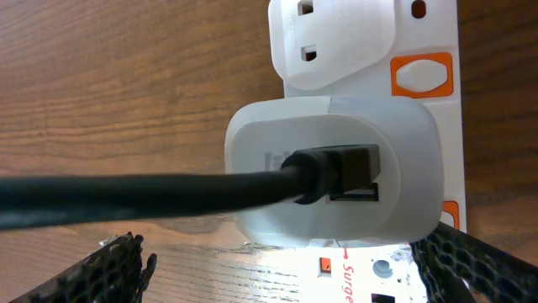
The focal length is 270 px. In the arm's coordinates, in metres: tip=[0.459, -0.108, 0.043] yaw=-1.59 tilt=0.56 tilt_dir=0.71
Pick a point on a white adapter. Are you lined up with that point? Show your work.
White adapter: pixel (277, 126)
Going straight down, the gripper lands at: (265, 250)
Error right in the picture: about 0.007 m
Error up in the picture: about 0.043 m
Picture right, in the arm's axes = (cos(yaw), sin(yaw)) = (cos(-1.59), sin(-1.59)) = (-0.019, -1.000)
Picture up, in the arm's axes = (-sin(yaw), cos(yaw)) = (1.000, -0.019)
Move = error right * picture right + error up * picture up = 0.007 * (-0.019, -1.000) + 0.043 * (1.000, -0.019) = (0.043, -0.008) m
Goal = tip + move = (0.459, -0.108) + (0.043, -0.008) = (0.502, -0.116) m
Length of the move = sqrt(0.043^2 + (-0.008)^2) = 0.044 m
Lined up (within 0.02 m)? 0.044 >= 0.02, so no
